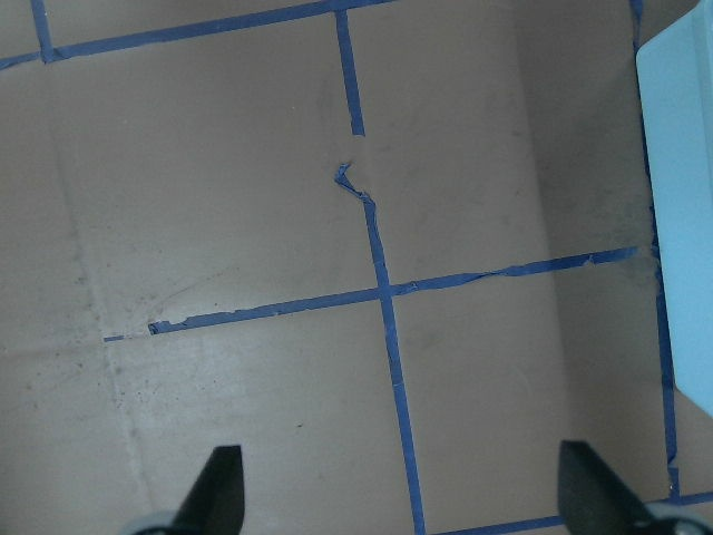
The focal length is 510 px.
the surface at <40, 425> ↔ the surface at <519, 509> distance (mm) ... 448
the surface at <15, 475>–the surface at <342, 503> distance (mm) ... 306
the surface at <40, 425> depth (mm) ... 468
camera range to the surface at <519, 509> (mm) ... 479
